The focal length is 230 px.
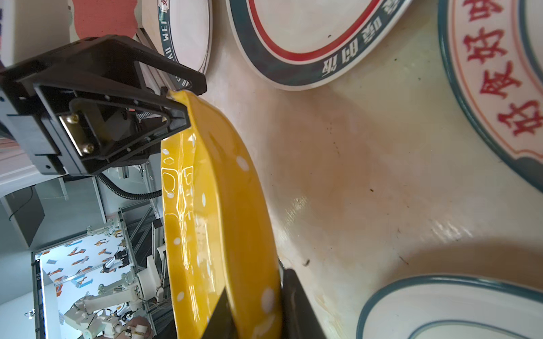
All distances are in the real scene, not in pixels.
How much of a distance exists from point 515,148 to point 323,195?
0.12 meters

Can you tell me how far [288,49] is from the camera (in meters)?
0.18

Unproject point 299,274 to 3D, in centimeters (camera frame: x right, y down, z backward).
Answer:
(2.9, 10.4, -25.0)

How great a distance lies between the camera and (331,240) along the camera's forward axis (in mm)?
203

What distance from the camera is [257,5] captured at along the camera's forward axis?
0.635 feet

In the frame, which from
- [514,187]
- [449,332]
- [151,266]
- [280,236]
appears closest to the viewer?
[514,187]

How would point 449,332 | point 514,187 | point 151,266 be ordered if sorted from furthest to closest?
1. point 151,266
2. point 449,332
3. point 514,187

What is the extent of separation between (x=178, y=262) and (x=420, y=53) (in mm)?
252

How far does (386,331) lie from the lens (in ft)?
0.56

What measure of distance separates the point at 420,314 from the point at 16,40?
0.29 m

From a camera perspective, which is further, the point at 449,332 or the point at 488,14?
the point at 449,332

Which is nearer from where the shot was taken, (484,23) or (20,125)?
(484,23)

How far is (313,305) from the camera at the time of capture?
24.5cm

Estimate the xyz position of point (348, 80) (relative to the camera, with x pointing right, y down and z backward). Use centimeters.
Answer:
(5.3, -5.8, -15.6)

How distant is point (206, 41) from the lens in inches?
10.50

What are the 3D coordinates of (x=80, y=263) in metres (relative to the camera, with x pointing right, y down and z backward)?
(-2.450, 1.124, -2.861)

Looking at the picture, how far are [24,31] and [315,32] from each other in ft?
0.61

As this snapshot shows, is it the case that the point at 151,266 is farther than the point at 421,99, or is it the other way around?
the point at 151,266

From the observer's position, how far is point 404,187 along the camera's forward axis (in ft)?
0.48

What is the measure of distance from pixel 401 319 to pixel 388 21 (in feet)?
0.56

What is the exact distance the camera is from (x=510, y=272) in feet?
0.39

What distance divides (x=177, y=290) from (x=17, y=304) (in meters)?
3.46

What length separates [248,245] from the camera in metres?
0.08
